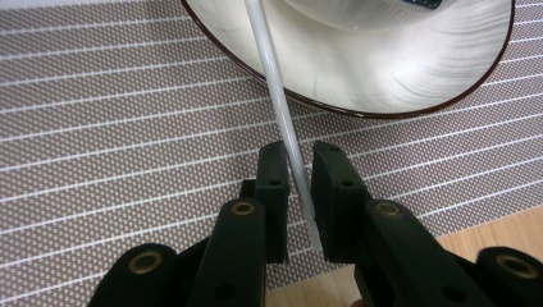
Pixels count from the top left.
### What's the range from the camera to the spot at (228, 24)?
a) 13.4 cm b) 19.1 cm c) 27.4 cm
a) 13.4 cm

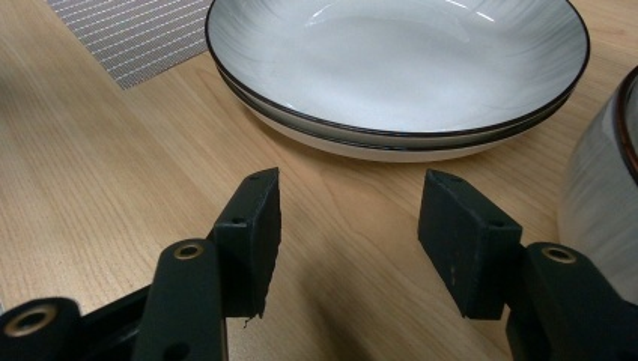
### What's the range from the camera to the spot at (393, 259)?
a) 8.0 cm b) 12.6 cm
b) 12.6 cm

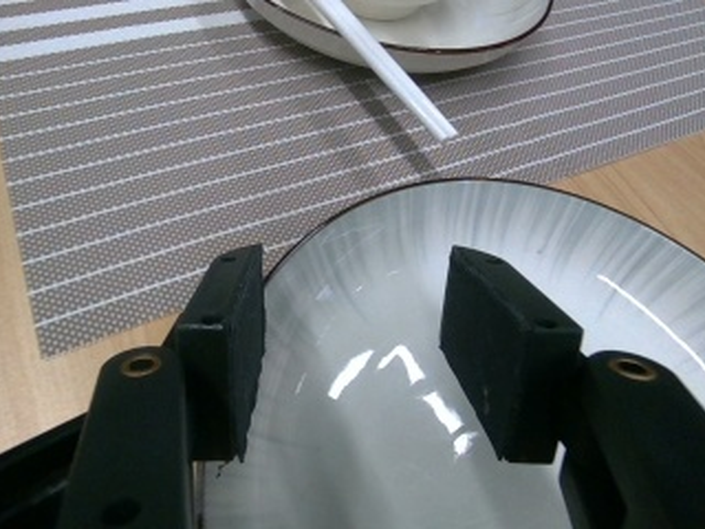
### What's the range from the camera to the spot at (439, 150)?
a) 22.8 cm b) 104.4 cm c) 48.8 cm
a) 22.8 cm

